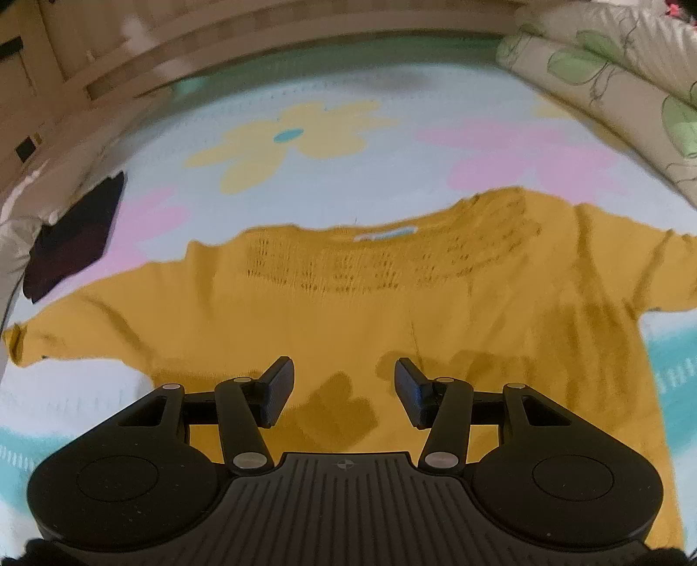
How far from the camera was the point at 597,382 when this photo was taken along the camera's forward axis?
16.9 centimetres

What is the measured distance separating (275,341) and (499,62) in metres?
0.789

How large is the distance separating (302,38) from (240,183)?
679 millimetres

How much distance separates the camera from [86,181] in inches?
20.07

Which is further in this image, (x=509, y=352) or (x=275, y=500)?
(x=509, y=352)

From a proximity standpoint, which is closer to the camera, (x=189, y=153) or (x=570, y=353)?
(x=570, y=353)

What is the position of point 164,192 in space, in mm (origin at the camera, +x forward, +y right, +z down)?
(408, -269, -148)

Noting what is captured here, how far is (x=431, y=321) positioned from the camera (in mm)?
220

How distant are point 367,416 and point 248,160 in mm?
375

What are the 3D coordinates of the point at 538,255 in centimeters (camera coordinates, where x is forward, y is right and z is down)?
(23.6, 15.8, -3.1)

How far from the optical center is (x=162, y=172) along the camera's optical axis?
0.450 meters

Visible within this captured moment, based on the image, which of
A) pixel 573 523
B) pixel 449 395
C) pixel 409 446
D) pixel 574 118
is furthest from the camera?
pixel 574 118

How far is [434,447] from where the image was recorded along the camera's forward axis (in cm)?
6.7

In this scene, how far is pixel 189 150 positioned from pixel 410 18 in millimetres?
746

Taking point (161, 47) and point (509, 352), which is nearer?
point (509, 352)

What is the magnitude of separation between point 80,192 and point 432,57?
0.862m

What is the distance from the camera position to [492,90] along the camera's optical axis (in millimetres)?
485

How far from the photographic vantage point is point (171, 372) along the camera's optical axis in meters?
0.223

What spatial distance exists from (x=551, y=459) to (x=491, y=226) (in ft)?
0.800

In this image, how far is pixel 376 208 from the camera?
1.031 feet

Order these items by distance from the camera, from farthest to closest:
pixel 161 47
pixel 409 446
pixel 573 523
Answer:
1. pixel 161 47
2. pixel 409 446
3. pixel 573 523

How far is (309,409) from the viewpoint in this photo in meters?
0.197

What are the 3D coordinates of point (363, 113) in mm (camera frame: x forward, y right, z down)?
(455, 25, -280)
